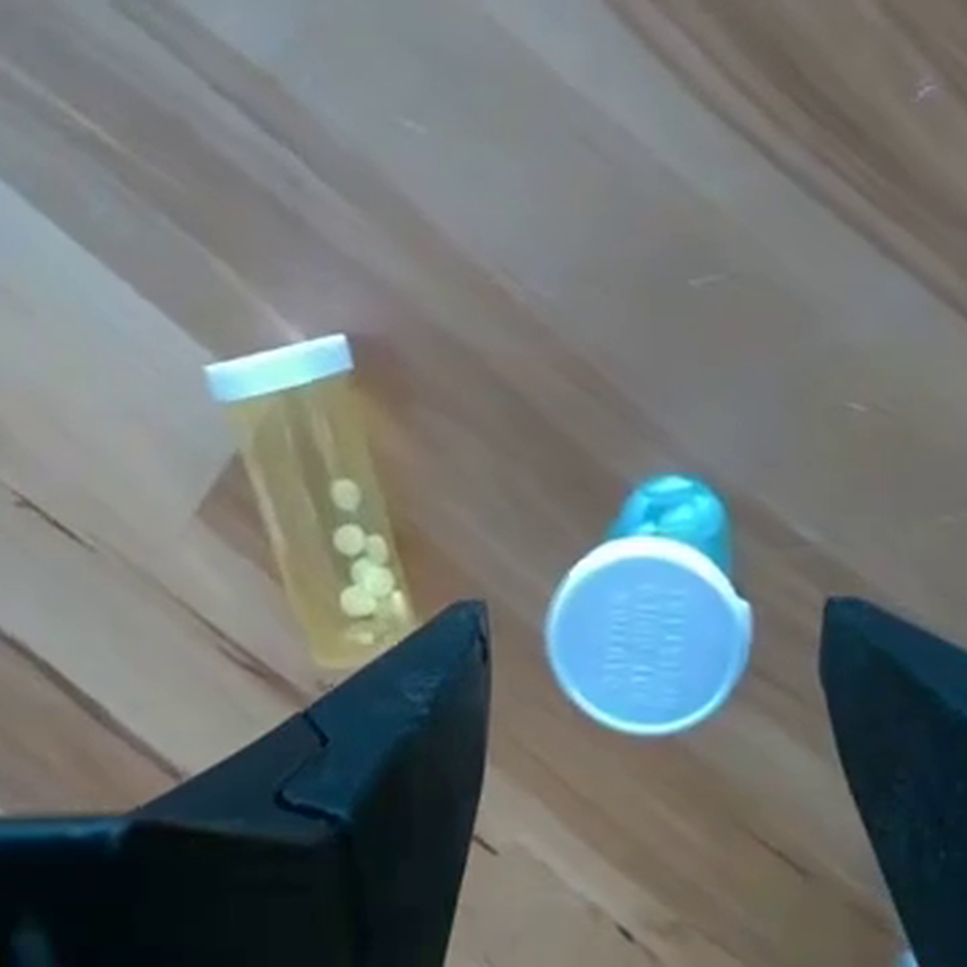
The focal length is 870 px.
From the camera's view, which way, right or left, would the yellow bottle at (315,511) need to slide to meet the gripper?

right

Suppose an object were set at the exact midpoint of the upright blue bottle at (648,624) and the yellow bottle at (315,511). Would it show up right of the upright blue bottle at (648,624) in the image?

no

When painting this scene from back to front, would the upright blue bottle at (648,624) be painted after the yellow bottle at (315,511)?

yes

